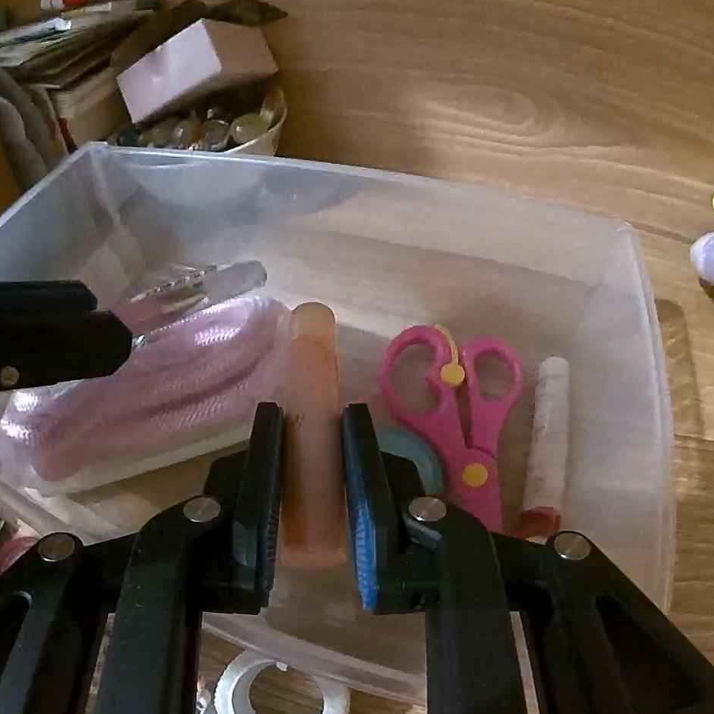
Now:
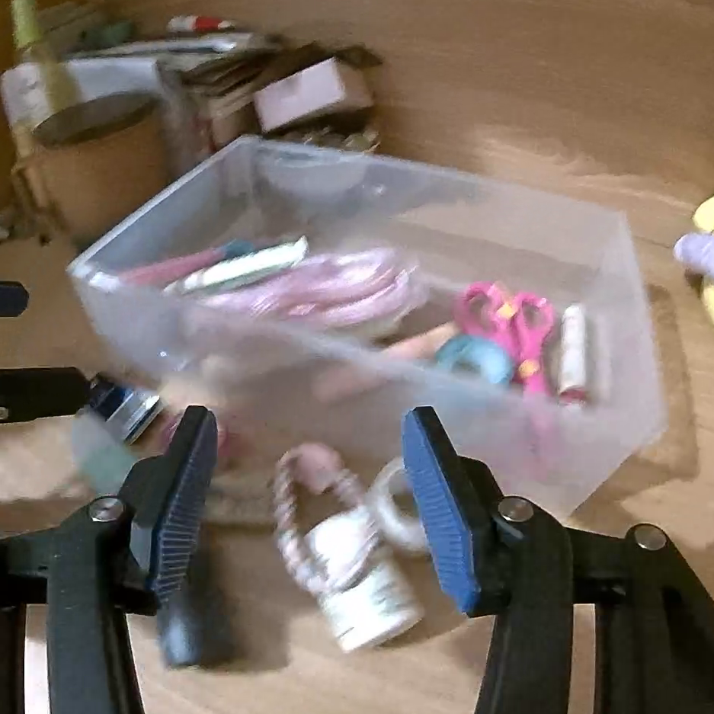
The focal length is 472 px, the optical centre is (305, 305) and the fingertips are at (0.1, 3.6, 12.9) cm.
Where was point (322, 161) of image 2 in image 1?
[201, 163]
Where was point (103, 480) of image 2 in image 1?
out of view
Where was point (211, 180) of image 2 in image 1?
[53, 206]
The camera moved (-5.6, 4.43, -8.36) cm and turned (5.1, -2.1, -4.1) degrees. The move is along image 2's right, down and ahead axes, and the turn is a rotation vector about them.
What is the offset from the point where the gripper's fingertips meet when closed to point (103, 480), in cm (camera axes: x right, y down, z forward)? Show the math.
In image 1: out of view, so can't triangulate
Depth ≈ 19.2 cm
Right of the camera ≈ -9.3 cm
Down from the camera ≈ 8.0 cm
Offset = (right, down, depth) - fingertips = (-9.3, 8.0, 19.2) - (0.1, 3.6, 12.9) = (-9.4, 4.4, 6.3) cm
Is that point where the fingertips would close? no
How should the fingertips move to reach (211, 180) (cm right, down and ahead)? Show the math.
In image 1: (53, 206)
Lens distortion: too large to triangulate
Depth ≈ 29.0 cm
Right of the camera ≈ -6.0 cm
Down from the camera ≈ -7.9 cm
Offset = (right, down, depth) - fingertips = (-6.0, -7.9, 29.0) - (0.1, 3.6, 12.9) = (-6.1, -11.5, 16.1) cm
Is that point where the fingertips would close? no
